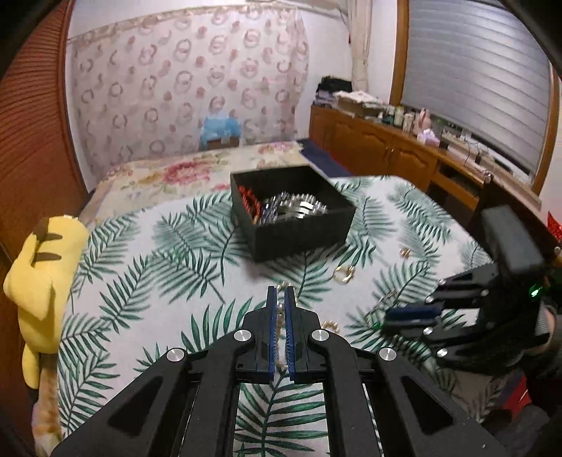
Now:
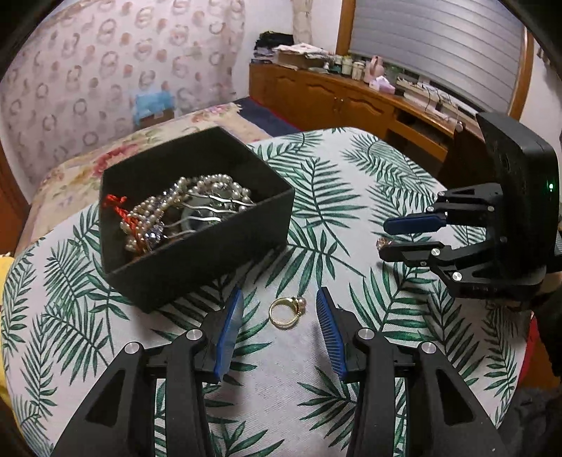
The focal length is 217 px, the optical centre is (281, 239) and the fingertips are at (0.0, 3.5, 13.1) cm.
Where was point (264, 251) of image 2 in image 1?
[332, 242]
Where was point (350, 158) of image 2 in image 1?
[391, 199]
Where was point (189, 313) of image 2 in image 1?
[285, 267]
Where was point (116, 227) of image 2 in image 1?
[243, 209]
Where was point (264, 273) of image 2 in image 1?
[331, 254]
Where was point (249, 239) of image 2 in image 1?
[325, 231]
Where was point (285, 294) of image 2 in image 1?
[343, 266]
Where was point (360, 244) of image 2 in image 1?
[390, 249]
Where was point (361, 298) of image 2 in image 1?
[386, 278]
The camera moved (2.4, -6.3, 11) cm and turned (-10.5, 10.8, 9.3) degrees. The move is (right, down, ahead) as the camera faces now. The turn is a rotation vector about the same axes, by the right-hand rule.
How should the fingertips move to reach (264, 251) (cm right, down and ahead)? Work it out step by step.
In image 1: (332, 242)
Lens distortion: small
Corrected for the turn = (332, 242) rotated by (10.5, -10.8, -9.3) degrees = (287, 197)
Parallax in y = 197 - 251 = -54 px
Pixels from centre = 197 - 239 = -42 px
Depth = (focal length · move down - pixels from centre · move ahead) / parallax = (217 · (-6.3) - (-42) · 11) / (-54) = (-1367.1 - (-462)) / (-54) = -905.1 / (-54) = 16.8 cm
Right of the camera = (x - centre x) · depth / focal length = (264 - 281) · 16.8 / 217 = -1.3 cm
Down from the camera = (y - centre y) · depth / focal length = (251 - 239) · 16.8 / 217 = 0.9 cm
Offset = (right, down, depth) - fingertips = (-1.3, 0.9, 16.8) - (0.0, 3.5, 13.1) = (-1.3, -2.6, 3.7) cm
Between the fingers? no
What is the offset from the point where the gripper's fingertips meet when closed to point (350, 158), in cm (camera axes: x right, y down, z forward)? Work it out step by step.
In image 1: (391, 199)
Lens distortion: too large to triangulate
Estimated depth ≈ 28.5 cm
Right of the camera ≈ 9.9 cm
Down from the camera ≈ -11.7 cm
Offset = (right, down, depth) - fingertips = (9.9, -11.7, 28.5) - (0.0, 3.5, 13.1) = (9.9, -15.2, 15.4) cm
Between the fingers? no
